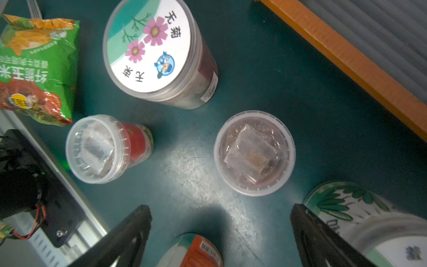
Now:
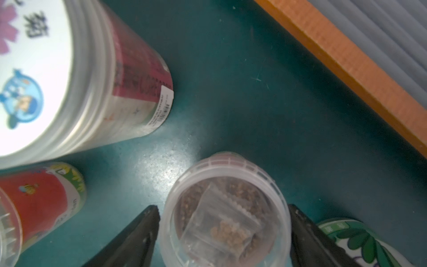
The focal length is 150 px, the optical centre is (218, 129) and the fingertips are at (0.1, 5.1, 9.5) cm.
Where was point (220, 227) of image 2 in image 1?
[250, 152]
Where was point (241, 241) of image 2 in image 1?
[262, 162]
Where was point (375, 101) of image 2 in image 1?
[367, 85]
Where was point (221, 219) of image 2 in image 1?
[251, 147]
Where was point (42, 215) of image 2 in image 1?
[135, 148]
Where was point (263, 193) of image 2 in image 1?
[277, 131]
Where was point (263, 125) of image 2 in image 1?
[281, 104]
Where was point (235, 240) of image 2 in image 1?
[259, 161]
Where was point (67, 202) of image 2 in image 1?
[145, 147]
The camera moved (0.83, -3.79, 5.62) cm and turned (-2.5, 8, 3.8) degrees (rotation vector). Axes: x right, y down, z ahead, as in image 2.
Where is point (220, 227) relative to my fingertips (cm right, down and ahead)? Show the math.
Same point in image 1: (250, 152)
Lens distortion: small
Corrected for the turn = (250, 152) rotated by (2.5, -8, -3.8) degrees = (230, 144)
Parallax in y = 144 - 227 = -83 px
Pixels from centre = 144 - 129 = 15 px
Depth = (focal length * move down - pixels from centre * move ahead) / parallax = (150 * (-3.79) - 15 * 5.62) / (-83) = (-568.5 - 84.3) / (-83) = -652.8 / (-83) = 7.9 cm
Right of the camera: about 0.1 cm
Down from the camera: about 4.8 cm
Offset = (right, down, depth) - fingertips = (0.1, 4.8, 7.9) - (0.1, 5.1, 9.5) = (0.0, -0.3, -1.6) cm
Between the fingers? maybe
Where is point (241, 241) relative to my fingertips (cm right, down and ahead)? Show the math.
Same point in image 1: (262, 162)
Lens distortion: small
Corrected for the turn = (262, 162) rotated by (2.5, -8, -3.8) degrees = (242, 152)
Parallax in y = 152 - 241 = -89 px
Pixels from centre = 152 - 129 = 23 px
Depth = (focal length * move down - pixels from centre * move ahead) / parallax = (150 * (-3.79) - 23 * 5.62) / (-89) = (-568.5 - 129.26) / (-89) = -697.76 / (-89) = 7.8 cm
Right of the camera: about 1.2 cm
Down from the camera: about 5.5 cm
Offset = (right, down, depth) - fingertips = (1.2, 5.5, 7.8) - (0.1, 5.1, 9.5) = (1.1, 0.4, -1.7) cm
Between the fingers? yes
